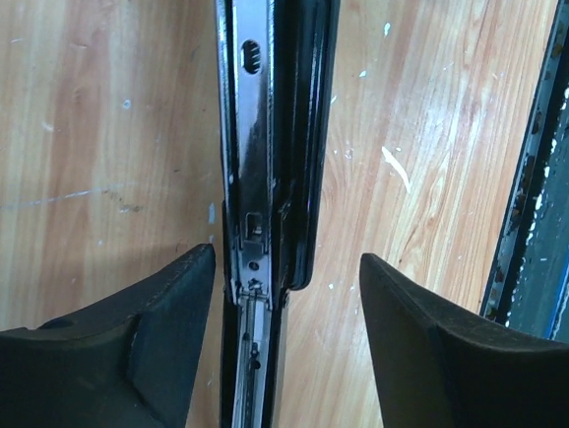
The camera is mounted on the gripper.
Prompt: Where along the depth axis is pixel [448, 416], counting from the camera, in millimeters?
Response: 69 millimeters

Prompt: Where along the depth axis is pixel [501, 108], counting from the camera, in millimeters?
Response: 243 millimeters

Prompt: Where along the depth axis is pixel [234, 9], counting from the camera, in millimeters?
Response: 99 millimeters

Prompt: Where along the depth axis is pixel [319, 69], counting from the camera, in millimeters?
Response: 112 millimeters

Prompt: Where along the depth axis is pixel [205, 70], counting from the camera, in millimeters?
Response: 152 millimeters

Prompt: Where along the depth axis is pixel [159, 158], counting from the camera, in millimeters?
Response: 151 millimeters

